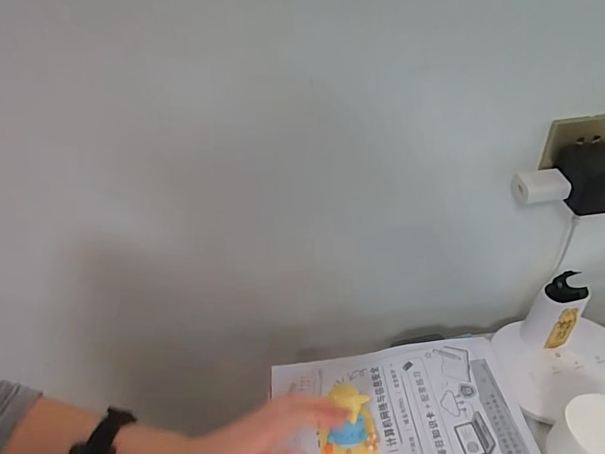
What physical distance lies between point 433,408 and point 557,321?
200 mm

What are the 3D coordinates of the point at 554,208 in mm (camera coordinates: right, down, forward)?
(325, -23, 501)

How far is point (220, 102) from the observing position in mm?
507

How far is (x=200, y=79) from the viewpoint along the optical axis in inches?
18.22

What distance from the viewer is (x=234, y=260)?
0.592 m

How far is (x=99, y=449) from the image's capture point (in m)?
0.360

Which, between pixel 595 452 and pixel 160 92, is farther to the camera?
pixel 160 92

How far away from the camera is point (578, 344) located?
546 mm

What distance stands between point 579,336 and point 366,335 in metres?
0.311

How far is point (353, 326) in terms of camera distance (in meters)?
0.654

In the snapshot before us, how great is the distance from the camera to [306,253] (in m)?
0.574

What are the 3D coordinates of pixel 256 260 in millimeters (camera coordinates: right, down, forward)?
(-65, 48, 584)

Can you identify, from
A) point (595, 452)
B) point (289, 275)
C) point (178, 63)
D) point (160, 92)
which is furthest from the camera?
point (289, 275)

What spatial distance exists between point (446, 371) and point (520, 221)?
0.218 m

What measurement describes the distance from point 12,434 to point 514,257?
590 millimetres

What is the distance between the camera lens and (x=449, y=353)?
527 mm

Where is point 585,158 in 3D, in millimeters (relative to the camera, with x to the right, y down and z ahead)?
(323, -78, 442)

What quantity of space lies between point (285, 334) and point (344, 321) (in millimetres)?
98

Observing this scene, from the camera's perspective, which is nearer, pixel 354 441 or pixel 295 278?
pixel 354 441

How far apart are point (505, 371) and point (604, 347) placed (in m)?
0.155

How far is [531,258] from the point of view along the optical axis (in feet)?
1.824

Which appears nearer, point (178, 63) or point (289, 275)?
point (178, 63)

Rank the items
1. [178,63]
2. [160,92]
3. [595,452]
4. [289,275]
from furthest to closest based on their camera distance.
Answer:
[289,275] → [160,92] → [178,63] → [595,452]
